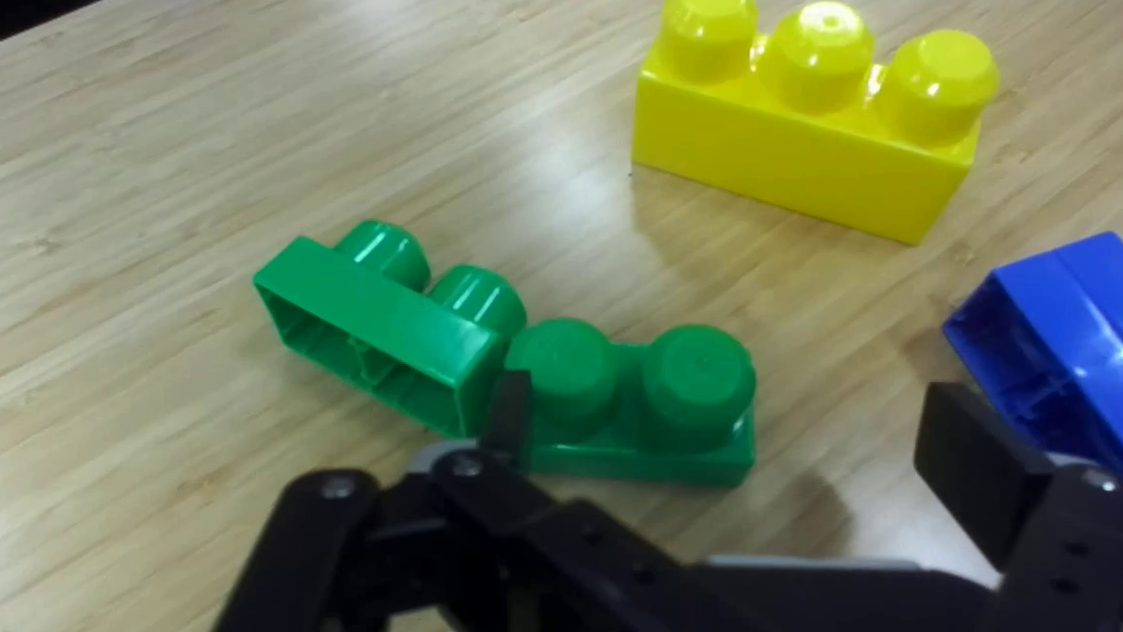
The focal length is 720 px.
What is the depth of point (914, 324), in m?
0.21
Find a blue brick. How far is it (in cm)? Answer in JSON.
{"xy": [1110, 360], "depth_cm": 16.7}
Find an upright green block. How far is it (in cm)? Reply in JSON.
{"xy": [650, 453], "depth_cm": 16.8}
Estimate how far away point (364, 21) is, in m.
0.27
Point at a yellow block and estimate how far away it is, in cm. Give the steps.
Location: (802, 149)
Edges: (647, 54), (975, 149)
Span in pixels = √((975 - 647)² + (149 - 54)²) = 341 px
True span ≈ 9.3 cm
Depth = focal length × true span / span in pixels = 720 × 9.3 / 341 = 19.6 cm
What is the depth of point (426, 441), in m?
0.19
